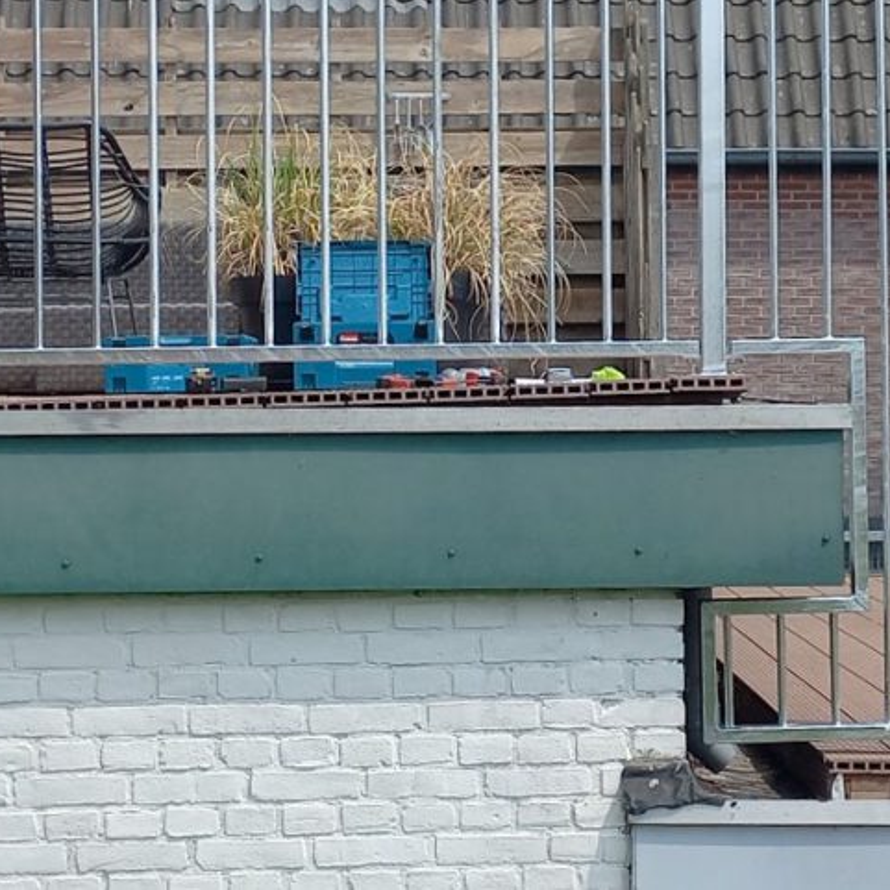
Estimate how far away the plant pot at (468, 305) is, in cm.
547.7
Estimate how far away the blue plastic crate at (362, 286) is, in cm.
480.9
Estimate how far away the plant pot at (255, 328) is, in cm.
540.6
